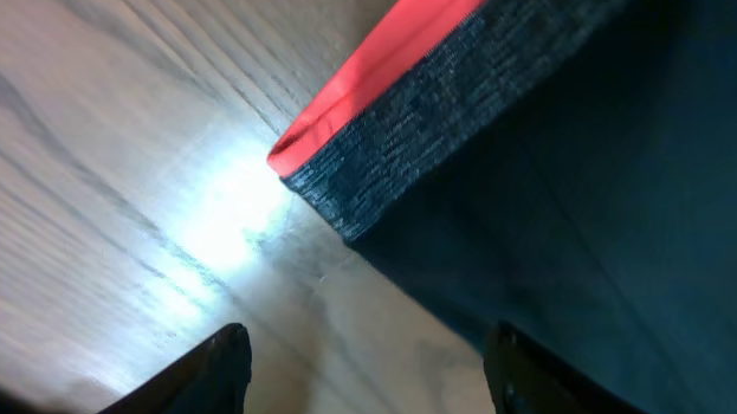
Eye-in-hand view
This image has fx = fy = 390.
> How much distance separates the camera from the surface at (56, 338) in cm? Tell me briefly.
It's 19.2 cm away.
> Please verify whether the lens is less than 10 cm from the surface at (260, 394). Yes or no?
no
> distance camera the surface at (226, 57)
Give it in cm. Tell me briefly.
Roughly 15.1 cm from the viewpoint.
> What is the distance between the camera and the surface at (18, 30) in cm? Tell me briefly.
About 14.7 cm.
